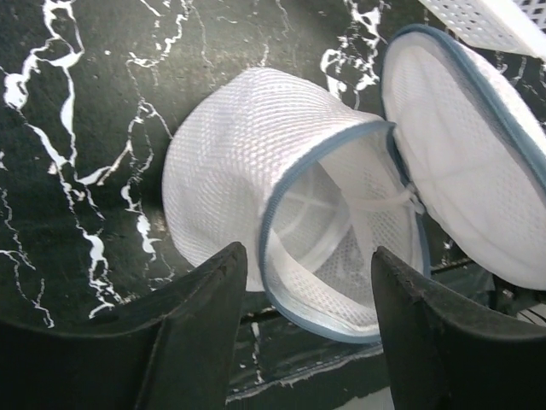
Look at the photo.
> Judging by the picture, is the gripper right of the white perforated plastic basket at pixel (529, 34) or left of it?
Left.
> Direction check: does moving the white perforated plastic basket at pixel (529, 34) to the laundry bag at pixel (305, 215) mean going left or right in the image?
Left.
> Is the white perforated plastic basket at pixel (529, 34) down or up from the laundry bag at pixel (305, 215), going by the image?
Up.
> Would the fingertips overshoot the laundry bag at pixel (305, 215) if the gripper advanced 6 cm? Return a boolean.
False
